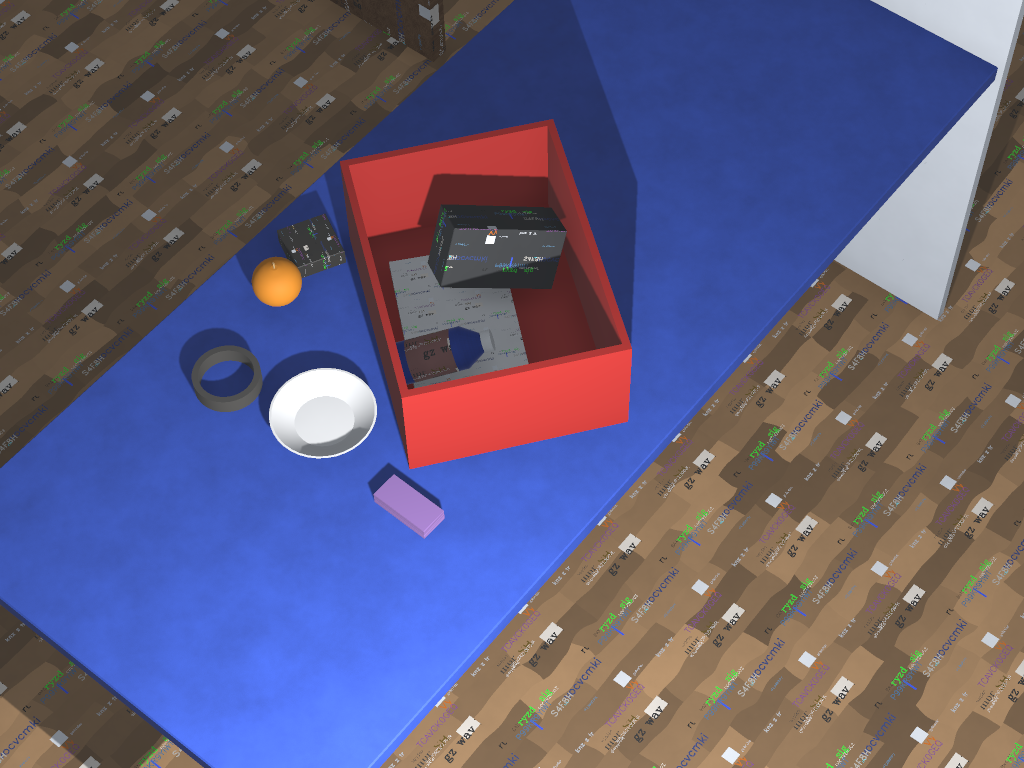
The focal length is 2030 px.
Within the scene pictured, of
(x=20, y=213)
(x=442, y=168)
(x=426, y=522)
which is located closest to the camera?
(x=426, y=522)

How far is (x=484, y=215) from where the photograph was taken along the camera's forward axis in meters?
2.758

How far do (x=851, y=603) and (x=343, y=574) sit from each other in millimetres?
1033

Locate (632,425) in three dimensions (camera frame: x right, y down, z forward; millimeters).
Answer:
(161, 56, 2720)

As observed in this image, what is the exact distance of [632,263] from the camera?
2.873 m

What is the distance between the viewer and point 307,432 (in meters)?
2.718

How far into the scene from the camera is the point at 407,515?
2.625 metres

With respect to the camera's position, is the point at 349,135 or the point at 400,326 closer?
the point at 400,326

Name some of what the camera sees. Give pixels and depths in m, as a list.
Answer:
- block [409,506]: 2.632 m
- box [496,247]: 2.751 m

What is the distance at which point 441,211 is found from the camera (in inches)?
108.45

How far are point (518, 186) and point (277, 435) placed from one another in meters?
0.512

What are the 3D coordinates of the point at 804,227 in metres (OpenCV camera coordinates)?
(0.418, -0.224, 2.904)

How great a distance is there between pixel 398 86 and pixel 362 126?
0.121m

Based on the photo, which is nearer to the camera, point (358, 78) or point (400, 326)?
point (400, 326)

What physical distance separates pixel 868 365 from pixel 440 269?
107.3 centimetres

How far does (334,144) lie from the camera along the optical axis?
3851 mm

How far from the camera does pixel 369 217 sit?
286.2cm

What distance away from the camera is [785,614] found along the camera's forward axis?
327.7 cm
